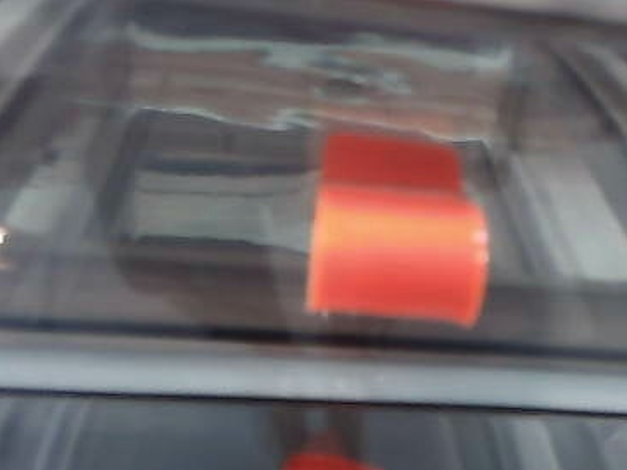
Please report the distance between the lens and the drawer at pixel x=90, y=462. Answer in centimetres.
10.2 cm

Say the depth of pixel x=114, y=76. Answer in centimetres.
7.4 cm

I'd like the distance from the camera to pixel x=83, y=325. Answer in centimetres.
8.8 cm

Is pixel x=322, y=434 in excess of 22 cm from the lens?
nope

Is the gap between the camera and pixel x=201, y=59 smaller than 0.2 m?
yep

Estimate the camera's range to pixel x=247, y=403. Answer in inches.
3.7 in

